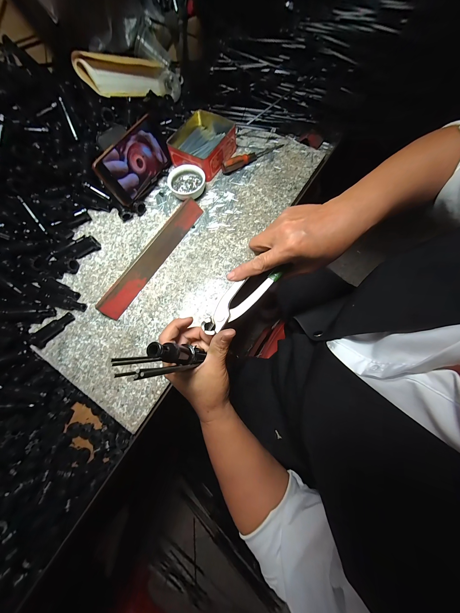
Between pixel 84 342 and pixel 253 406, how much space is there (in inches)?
13.99

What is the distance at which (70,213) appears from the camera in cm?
38.0

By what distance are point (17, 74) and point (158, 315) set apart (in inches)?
18.93

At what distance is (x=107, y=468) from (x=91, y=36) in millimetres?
793

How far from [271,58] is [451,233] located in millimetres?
529

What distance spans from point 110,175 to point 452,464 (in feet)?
1.737

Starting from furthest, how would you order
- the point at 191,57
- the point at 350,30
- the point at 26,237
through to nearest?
1. the point at 191,57
2. the point at 350,30
3. the point at 26,237

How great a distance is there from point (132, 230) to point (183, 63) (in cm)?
48.3

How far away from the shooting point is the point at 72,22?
1.263ft

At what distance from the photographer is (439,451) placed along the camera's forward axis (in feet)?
0.446

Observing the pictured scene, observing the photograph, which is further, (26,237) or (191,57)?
(191,57)

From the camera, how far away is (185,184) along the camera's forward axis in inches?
16.53

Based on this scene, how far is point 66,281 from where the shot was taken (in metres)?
0.371

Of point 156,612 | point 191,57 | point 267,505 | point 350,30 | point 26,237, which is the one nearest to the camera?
point 267,505

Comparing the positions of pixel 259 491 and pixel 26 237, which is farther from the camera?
pixel 26 237

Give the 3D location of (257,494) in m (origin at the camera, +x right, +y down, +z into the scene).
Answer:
(0.031, 0.209, 0.226)

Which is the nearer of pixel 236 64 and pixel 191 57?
pixel 236 64

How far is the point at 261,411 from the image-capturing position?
1.451 feet

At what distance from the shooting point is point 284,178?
42.5 cm

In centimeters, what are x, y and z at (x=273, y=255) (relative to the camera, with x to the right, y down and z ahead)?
(4.9, -5.7, 22.8)

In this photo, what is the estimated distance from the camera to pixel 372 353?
226 millimetres

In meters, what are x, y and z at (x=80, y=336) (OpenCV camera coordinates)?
(-0.247, 0.050, 0.337)

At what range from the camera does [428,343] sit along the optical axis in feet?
0.553
